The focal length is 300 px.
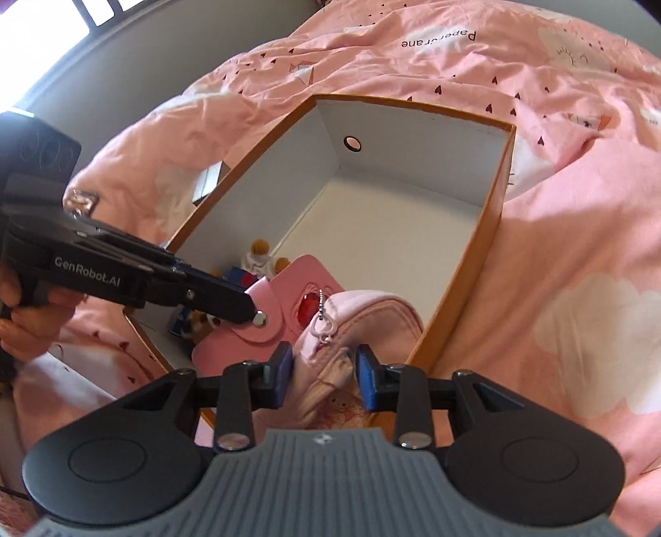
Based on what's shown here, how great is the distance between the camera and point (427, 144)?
0.27m

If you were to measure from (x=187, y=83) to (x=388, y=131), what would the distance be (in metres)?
1.52

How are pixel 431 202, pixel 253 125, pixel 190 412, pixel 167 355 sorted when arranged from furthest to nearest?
1. pixel 253 125
2. pixel 431 202
3. pixel 167 355
4. pixel 190 412

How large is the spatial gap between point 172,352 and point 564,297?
1.060ft

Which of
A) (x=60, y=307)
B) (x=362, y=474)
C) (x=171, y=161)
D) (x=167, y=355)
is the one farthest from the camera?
(x=171, y=161)

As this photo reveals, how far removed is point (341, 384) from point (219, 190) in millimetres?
209

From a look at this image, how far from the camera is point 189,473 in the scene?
42mm

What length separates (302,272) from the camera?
194 millimetres

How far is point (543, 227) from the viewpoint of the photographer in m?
0.24

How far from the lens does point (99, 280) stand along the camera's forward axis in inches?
4.33

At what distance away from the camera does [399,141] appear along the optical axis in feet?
0.97

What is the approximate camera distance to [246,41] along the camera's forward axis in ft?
4.45

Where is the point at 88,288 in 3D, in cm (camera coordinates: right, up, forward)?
(-10.4, -0.4, 10.7)

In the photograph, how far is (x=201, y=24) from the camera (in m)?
1.11

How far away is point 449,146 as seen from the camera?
25.7cm

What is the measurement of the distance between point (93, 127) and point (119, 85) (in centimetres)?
23.4

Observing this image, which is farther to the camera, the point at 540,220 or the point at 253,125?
the point at 253,125

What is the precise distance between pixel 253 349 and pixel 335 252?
17.4 cm

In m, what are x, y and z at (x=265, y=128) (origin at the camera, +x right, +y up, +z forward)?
(-0.093, 0.237, 0.445)

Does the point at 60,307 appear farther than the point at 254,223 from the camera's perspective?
No

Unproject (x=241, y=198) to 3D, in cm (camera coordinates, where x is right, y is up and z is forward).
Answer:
(-8.0, 7.7, 28.6)

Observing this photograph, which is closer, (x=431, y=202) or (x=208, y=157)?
(x=431, y=202)

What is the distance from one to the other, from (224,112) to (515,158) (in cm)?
45.5
